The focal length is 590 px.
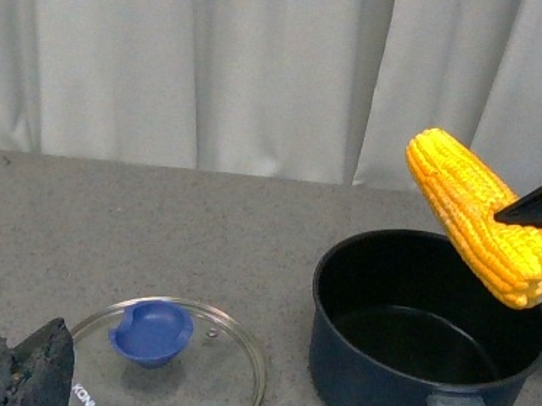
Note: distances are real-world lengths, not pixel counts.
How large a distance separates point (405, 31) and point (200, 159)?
0.955 feet

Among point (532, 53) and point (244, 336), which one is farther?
point (532, 53)

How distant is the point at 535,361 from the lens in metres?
0.365

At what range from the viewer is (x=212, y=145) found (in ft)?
2.412

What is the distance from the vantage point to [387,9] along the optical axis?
632mm

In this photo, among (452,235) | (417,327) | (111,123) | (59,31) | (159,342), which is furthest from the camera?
(111,123)

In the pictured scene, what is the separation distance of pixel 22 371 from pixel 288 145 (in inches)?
25.21

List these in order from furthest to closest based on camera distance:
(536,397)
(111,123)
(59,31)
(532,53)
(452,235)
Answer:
1. (111,123)
2. (59,31)
3. (532,53)
4. (536,397)
5. (452,235)

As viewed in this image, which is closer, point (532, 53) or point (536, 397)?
point (536, 397)

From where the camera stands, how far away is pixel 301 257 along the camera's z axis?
23.28 inches

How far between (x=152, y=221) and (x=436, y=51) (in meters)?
0.354

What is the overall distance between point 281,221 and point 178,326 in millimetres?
251

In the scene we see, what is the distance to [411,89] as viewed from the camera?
65.2 centimetres

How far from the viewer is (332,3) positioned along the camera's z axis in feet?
2.016

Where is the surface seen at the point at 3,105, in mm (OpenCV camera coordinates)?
(-331, -120, 720)

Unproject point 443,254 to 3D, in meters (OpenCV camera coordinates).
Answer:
(0.142, 0.043, 0.482)

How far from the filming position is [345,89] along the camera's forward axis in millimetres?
663

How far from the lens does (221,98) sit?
70.1 cm

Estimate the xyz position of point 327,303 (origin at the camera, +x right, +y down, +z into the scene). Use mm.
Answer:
(46, 82, 473)

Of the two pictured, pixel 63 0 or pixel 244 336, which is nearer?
pixel 244 336

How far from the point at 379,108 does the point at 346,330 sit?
276mm

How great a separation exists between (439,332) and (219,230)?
251mm

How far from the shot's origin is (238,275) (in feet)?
1.838
